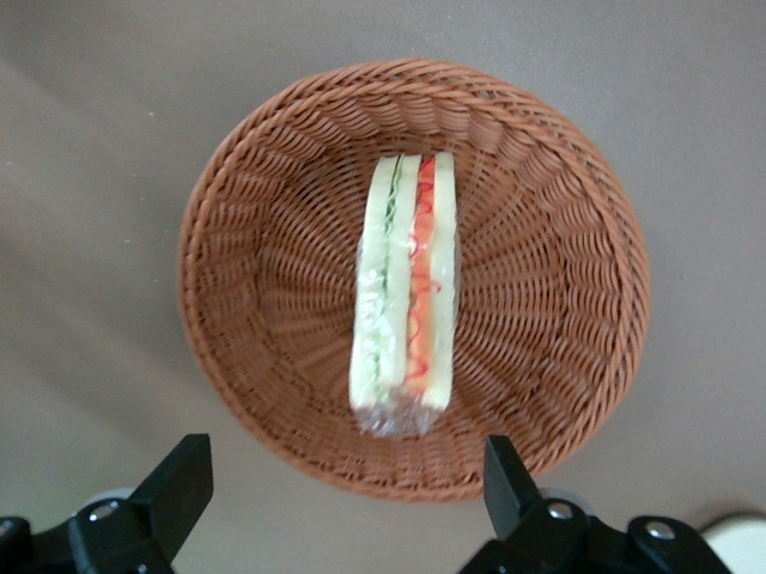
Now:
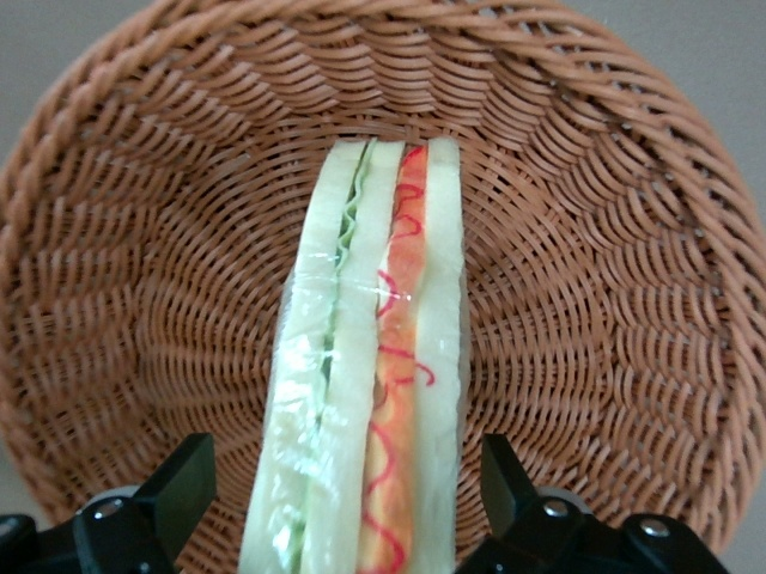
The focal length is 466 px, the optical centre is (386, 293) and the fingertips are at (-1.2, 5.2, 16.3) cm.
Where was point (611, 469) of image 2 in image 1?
[567, 353]
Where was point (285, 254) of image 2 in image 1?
[351, 227]
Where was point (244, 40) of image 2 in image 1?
[326, 108]
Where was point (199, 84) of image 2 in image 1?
[299, 131]
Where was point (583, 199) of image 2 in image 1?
[534, 181]
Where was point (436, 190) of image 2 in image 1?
[440, 185]
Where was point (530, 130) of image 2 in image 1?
[497, 143]
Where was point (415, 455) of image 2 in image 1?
[431, 323]
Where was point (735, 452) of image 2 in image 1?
[625, 331]
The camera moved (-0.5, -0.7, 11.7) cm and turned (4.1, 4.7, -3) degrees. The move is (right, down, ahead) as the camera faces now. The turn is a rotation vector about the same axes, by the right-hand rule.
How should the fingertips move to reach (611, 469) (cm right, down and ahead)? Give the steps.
In image 1: (567, 353)
Lens distortion: small
Without the rotation = (567, 353) rotated by (-4.1, -4.7, 3) degrees = (522, 393)
Disparity in x = 522 − 611 = -89 px
Pixels from centre = 522 − 386 = 136 px
Depth = (focal length × move right − pixels from centre × move ahead) ÷ disparity = (466 × (-0.5) − 136 × 11.7) ÷ (-89) = (-233 − 1591.2) ÷ (-89) = -1824.2 ÷ (-89) = 20.5 cm
Right of the camera = (x − centre x) × depth ÷ focal length = (611 − 386) × 20.5 ÷ 466 = 9.9 cm
Down from the camera = (y − centre y) × depth ÷ focal length = (469 − 293) × 20.5 ÷ 466 = 7.7 cm
From the fingertips = (right, down, depth) − fingertips = (9.9, 7.7, 20.5) − (-1.2, 5.2, 16.3) = (11.1, 2.5, 4.2) cm
Is that point where the fingertips would close? no
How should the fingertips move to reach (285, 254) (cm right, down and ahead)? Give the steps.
In image 1: (351, 227)
Lens distortion: small
Without the rotation = (351, 227) rotated by (-4.1, -4.7, 3) degrees = (315, 258)
Disparity in x = 315 − 285 = 30 px
Pixels from centre = 315 − 386 = -71 px
Depth = (focal length × move right − pixels from centre × move ahead) ÷ disparity = (466 × (-0.5) − (-71) × 11.7) ÷ 30 = (-233 − (-830.7)) ÷ 30 = 597.7 ÷ 30 = 19.9 cm
Right of the camera = (x − centre x) × depth ÷ focal length = (285 − 386) × 19.9 ÷ 466 = -4.3 cm
Down from the camera = (y − centre y) × depth ÷ focal length = (254 − 293) × 19.9 ÷ 466 = -1.7 cm
From the fingertips = (right, down, depth) − fingertips = (-4.3, -1.7, 19.9) − (-1.2, 5.2, 16.3) = (-3.1, -6.9, 3.6) cm
Is that point where the fingertips would close? no
